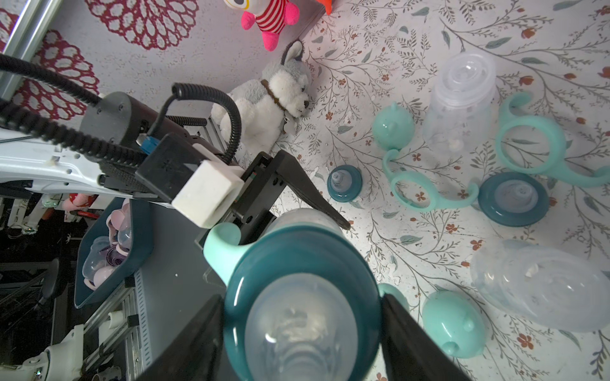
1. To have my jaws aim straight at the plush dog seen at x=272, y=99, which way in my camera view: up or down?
Up.
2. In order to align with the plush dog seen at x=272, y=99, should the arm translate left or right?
Left.
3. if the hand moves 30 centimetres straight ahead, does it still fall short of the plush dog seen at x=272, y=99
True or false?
True.
